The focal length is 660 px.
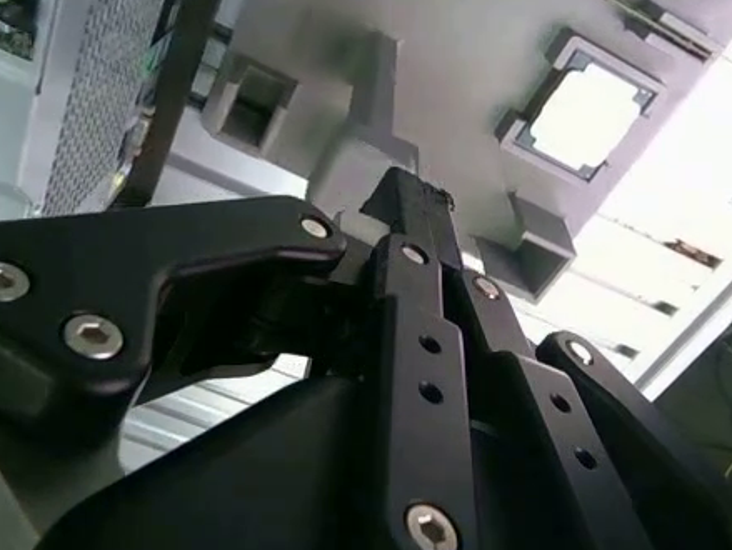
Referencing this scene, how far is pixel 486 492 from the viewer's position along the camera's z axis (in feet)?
0.268

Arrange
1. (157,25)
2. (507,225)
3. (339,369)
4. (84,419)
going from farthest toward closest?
(507,225)
(157,25)
(339,369)
(84,419)

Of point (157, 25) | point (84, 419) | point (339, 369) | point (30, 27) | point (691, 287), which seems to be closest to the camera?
point (84, 419)

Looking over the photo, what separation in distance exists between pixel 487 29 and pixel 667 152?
0.124 m

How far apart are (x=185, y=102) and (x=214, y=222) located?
25.8 centimetres

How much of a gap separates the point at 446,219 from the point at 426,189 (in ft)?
0.047

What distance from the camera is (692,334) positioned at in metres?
0.425

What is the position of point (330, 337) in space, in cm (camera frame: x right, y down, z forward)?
(-0.6, 1.0, 11.2)

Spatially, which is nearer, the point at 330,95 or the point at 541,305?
the point at 330,95

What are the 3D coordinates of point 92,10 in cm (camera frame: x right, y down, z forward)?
(-8.0, -7.7, 18.8)

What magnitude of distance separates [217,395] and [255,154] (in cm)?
21.6

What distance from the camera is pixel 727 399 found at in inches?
62.14

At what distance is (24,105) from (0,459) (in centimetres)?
13.8

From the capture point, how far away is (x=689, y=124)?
34.5 cm

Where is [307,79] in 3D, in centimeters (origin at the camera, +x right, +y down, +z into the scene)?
(-3.0, -10.1, 33.3)

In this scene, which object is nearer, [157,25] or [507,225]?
[157,25]

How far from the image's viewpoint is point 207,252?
0.303ft

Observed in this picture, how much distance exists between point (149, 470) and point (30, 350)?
17 mm

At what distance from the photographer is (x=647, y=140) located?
0.344m

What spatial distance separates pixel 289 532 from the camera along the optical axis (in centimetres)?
6.6

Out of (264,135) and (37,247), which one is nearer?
(37,247)

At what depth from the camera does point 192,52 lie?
1.041 ft

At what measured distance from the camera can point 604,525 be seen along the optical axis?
73mm
